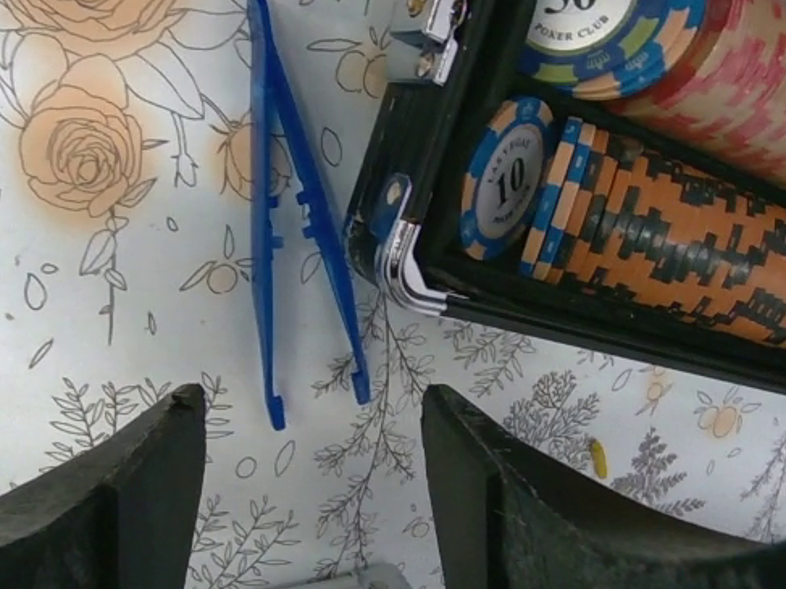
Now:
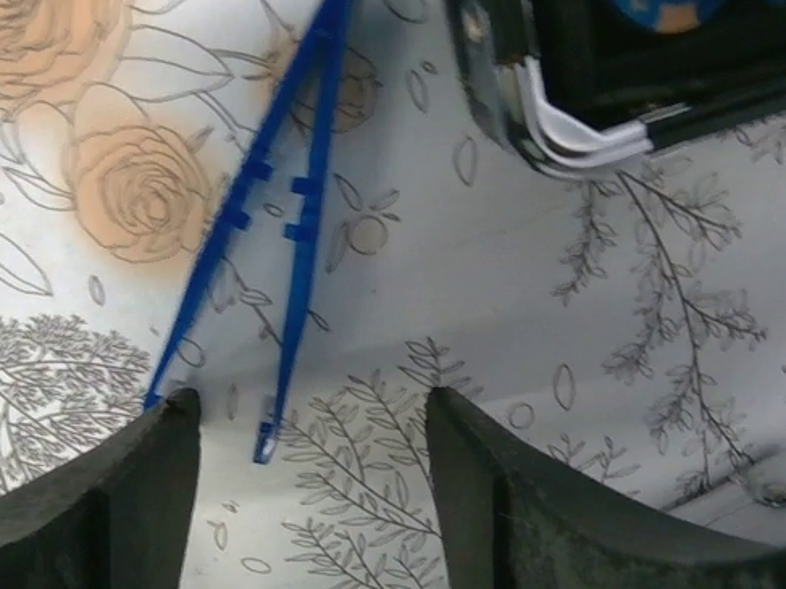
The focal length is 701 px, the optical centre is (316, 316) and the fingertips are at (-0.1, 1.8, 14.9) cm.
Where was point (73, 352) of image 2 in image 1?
out of view
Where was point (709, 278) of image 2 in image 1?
[401, 422]
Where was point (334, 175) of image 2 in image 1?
[227, 226]
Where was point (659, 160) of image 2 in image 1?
[410, 332]
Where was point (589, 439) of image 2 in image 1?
[280, 506]
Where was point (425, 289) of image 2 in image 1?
[236, 339]
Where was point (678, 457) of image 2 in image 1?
[326, 545]
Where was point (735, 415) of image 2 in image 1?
[372, 527]
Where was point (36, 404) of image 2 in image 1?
out of view
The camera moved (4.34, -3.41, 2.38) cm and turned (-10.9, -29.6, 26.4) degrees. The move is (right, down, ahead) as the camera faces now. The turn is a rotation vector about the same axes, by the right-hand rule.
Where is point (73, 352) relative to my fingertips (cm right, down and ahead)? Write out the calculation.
In image 1: out of view, so can't triangulate
Depth: about 14.6 cm
Right of the camera = (x - centre x) * depth / focal length = (73 - 316) * 14.6 / 701 = -5.1 cm
Down from the camera = (y - centre y) * depth / focal length = (352 - 316) * 14.6 / 701 = 0.7 cm
From the fingertips = (right, down, depth) - fingertips = (-5.1, 0.7, 14.6) - (-0.1, 1.8, 14.9) = (-5.0, -1.1, -0.3) cm
Is that point where the fingertips would close? no
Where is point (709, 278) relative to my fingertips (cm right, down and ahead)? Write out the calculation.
In image 1: (401, 422)
Lens distortion: small
With the camera's turn undone = (401, 422) rotated by (10.9, 29.6, -26.4) degrees = (837, 141)
Disparity in y = 141 - 278 = -137 px
Pixels from centre = 141 - 316 = -175 px
Depth = (focal length * move down - pixels from centre * move ahead) / disparity = (701 * (-3.41) - (-175) * 2.38) / (-137) = (-2390.41 - (-416.5)) / (-137) = -1973.91 / (-137) = 14.4 cm
Right of the camera = (x - centre x) * depth / focal length = (709 - 316) * 14.4 / 701 = 8.1 cm
Down from the camera = (y - centre y) * depth / focal length = (278 - 316) * 14.4 / 701 = -0.8 cm
From the fingertips = (right, down, depth) - fingertips = (8.1, -0.8, 14.4) - (-0.1, 1.8, 14.9) = (8.2, -2.6, -0.5) cm
Is that point where the fingertips would close? no
